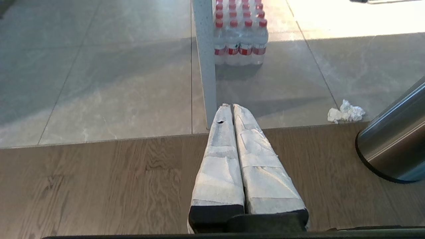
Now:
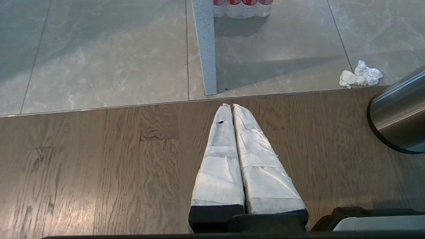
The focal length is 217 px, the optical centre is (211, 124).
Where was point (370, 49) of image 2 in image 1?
[352, 91]
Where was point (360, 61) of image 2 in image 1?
[344, 100]
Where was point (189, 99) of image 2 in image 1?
[192, 132]
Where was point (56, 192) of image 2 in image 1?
[61, 219]
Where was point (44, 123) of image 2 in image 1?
[58, 153]
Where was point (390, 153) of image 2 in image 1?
[382, 182]
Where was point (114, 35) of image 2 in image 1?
[128, 79]
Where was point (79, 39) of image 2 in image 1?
[98, 82]
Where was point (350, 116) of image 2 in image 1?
[340, 148]
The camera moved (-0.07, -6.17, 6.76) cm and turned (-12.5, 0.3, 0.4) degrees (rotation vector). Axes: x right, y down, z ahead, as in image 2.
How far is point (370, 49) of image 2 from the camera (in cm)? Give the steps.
In image 1: (352, 91)
Lens distortion: small
Corrected for the turn = (352, 91) rotated by (12.5, -0.3, -0.4) degrees = (358, 39)
Parallax in x = 358 - 370 = -12 px
Pixels from centre = 358 - 211 = 147 px
Depth = (focal length · move right - pixels from centre · move ahead) / parallax = (217 · (-0.07) - 147 · 6.76) / (-12) = (-15.19 - 993.72) / (-12) = -1008.91 / (-12) = 84.1 cm
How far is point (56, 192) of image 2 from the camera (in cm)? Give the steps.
In image 1: (61, 219)
Lens distortion: small
Corrected for the turn = (61, 219) rotated by (12.5, -0.3, -0.4) degrees = (70, 168)
Parallax in y = 168 - 192 = -24 px
Pixels from centre = 168 - 124 = 44 px
Depth = (focal length · move down - pixels from centre · move ahead) / parallax = (217 · (-6.17) - 44 · 6.76) / (-24) = (-1338.89 - 297.44) / (-24) = -1636.33 / (-24) = 68.2 cm
